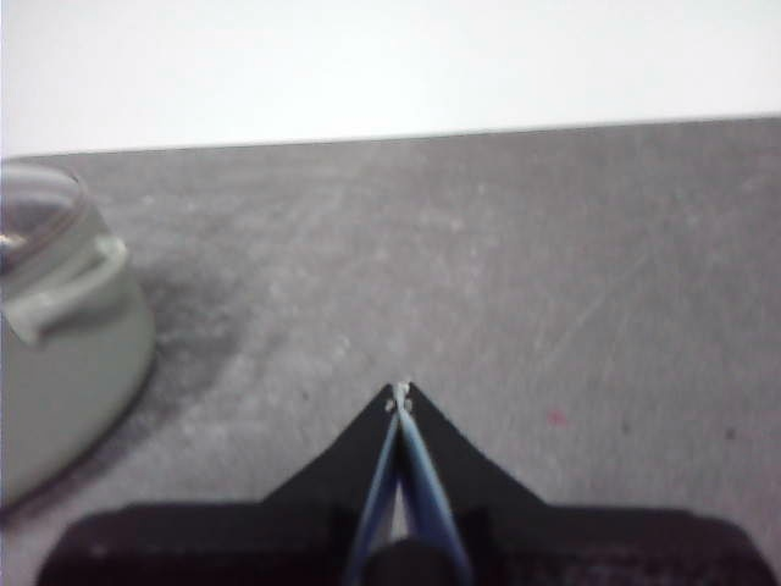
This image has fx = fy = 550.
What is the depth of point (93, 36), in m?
0.803
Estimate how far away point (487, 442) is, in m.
0.311
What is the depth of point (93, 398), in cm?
31.5
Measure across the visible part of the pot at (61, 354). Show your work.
Real span ≈ 17.4 cm
Edges: (77, 179), (79, 456)
Span in pixels = √((79 - 77)² + (456 - 179)²) = 277 px
